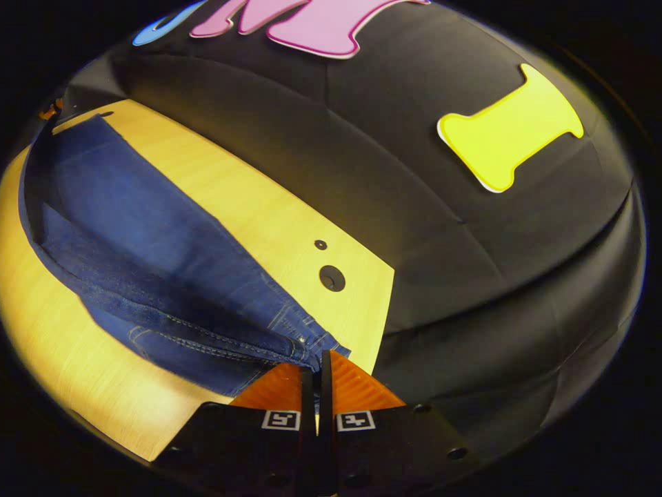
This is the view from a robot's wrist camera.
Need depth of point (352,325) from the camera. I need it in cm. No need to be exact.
About 33 cm from the camera.
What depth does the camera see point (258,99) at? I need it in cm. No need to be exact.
Estimated at 25 cm.
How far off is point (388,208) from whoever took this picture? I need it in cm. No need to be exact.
Its depth is about 36 cm.
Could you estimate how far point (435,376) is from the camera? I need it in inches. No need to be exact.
The camera is 16 in from point (435,376).
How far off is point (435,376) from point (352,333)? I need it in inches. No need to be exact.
12 in or so.
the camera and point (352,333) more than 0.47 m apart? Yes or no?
No
